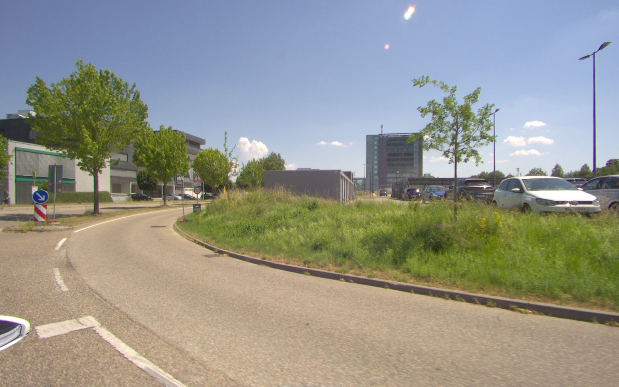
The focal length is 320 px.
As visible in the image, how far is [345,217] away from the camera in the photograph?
34.4 feet

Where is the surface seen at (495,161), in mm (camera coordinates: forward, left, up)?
(38217, -22391, 4400)

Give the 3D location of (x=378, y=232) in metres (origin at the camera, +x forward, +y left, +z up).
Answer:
(8.43, -1.82, -0.83)

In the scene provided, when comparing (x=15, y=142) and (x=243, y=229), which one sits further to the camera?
(x=15, y=142)

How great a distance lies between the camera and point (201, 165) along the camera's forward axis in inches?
1866

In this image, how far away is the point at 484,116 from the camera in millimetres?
7200

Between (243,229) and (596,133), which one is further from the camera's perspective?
(596,133)

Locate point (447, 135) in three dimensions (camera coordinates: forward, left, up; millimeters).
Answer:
(7333, -3178, 1429)

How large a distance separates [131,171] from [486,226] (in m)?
86.1

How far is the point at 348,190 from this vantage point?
1291 inches

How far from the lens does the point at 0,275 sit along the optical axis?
6.36 meters

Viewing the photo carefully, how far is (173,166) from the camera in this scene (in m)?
35.1

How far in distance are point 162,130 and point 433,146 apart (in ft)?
110

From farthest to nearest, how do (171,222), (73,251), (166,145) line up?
(166,145) → (171,222) → (73,251)

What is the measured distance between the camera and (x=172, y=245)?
10.8 m

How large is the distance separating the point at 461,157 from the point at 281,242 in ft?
17.1

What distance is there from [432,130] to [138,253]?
8594mm

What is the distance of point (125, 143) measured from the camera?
70.5 ft

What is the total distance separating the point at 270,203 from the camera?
1667 centimetres

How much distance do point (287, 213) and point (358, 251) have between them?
17.1 ft

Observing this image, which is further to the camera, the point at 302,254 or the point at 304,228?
the point at 304,228

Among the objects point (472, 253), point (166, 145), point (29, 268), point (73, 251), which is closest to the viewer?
point (472, 253)

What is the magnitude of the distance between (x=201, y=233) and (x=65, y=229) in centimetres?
669
